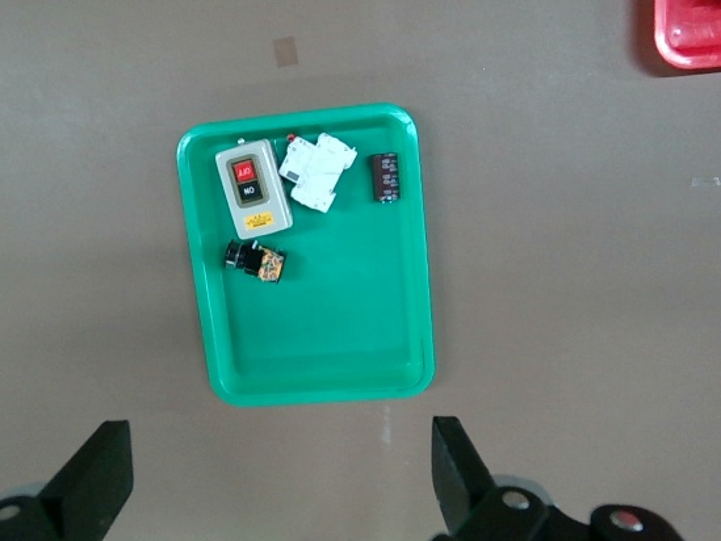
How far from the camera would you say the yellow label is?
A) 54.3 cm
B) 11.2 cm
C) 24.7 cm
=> A) 54.3 cm
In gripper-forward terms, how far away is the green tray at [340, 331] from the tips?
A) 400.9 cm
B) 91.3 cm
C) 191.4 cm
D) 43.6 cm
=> D) 43.6 cm
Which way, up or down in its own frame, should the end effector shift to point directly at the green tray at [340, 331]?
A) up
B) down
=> B) down
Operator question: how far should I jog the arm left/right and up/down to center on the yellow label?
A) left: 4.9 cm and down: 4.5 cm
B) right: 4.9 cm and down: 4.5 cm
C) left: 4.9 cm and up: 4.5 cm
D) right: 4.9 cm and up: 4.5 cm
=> C) left: 4.9 cm and up: 4.5 cm
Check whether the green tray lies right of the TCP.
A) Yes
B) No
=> A) Yes
